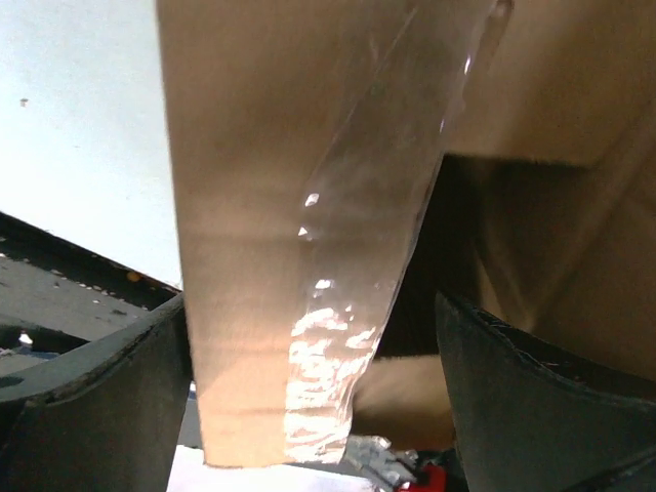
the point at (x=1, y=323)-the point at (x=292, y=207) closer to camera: the point at (x=292, y=207)
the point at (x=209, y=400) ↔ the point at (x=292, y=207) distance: 6.9 centimeters
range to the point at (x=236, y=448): 14.6 centimeters
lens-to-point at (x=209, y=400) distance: 13.0 centimeters
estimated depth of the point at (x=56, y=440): 6.7 centimeters
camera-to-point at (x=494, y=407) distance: 9.6 centimeters
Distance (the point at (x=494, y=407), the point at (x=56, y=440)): 8.4 centimeters
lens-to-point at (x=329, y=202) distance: 9.8 centimeters
